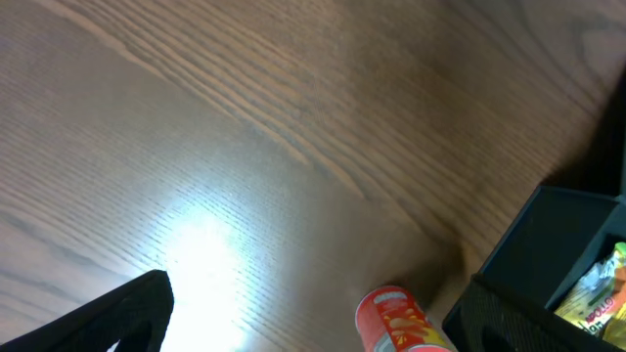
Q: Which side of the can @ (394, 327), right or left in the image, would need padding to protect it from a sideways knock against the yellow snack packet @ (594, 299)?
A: right
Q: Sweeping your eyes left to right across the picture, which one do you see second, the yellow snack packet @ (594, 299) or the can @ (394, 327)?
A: the yellow snack packet
